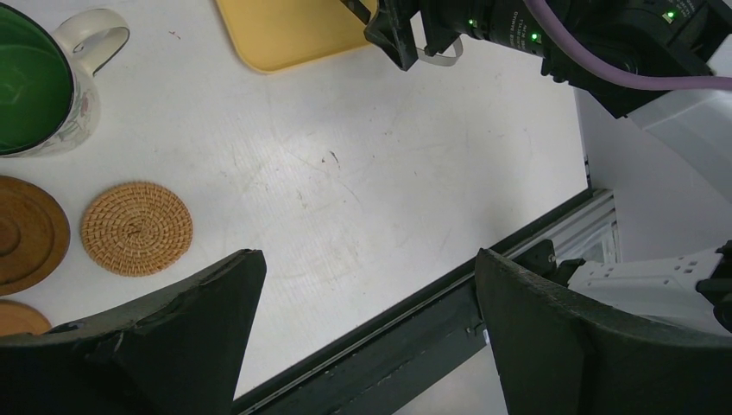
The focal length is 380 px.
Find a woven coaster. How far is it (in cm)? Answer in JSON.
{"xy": [135, 224], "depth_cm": 38.2}
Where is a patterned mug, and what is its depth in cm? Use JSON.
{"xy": [49, 98], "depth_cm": 33.4}
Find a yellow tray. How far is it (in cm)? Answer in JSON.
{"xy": [286, 32], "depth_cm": 43.2}
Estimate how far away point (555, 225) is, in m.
0.708
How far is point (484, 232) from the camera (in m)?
0.618
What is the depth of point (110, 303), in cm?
38.4
